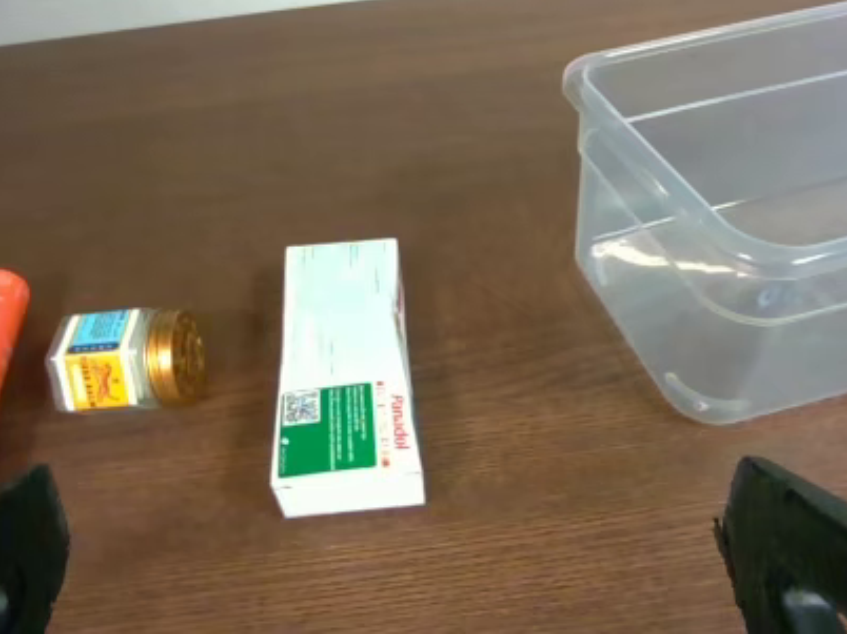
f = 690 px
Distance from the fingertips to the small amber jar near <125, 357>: 19.6 centimetres.
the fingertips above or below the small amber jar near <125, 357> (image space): Below.
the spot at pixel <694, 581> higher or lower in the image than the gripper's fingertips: Lower.
